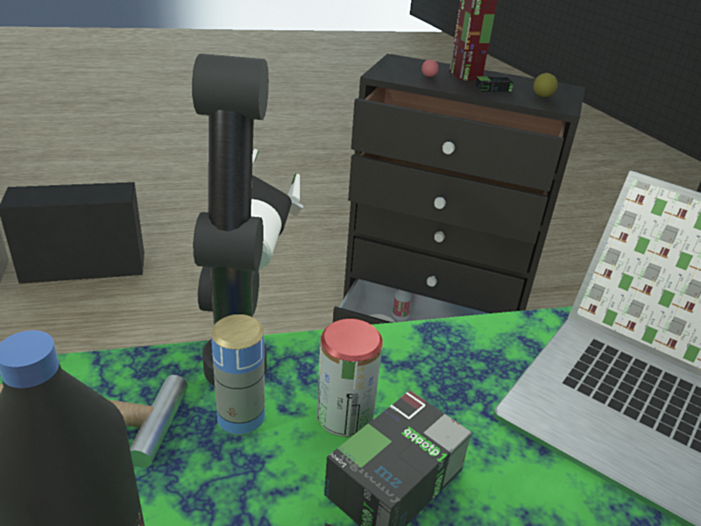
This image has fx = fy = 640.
nearer the camera? the can at <238, 373> or point <437, 73>
=> can at <238, 373>
Depth of point <618, 434> from the viewer? In cm, please. Leave out the unit.
=> 72.9
Give me the range from the camera to the box at <396, 463>. In cm, please. Leave out the unit.
=> 61.4
Find the real distance, not the image one, between the box at <396, 463> and the can at <238, 373>. In cm, please. Leave out the unit.
=> 18.1
Depth check: which is nearer the camera, point <198, 323> or point <572, 494>?
=> point <572, 494>
point <320, 467> vs point <534, 195>, which is further away
=> point <534, 195>
Depth of point <342, 376> from the viewer? In cm, please. Leave out the unit.
=> 65.9
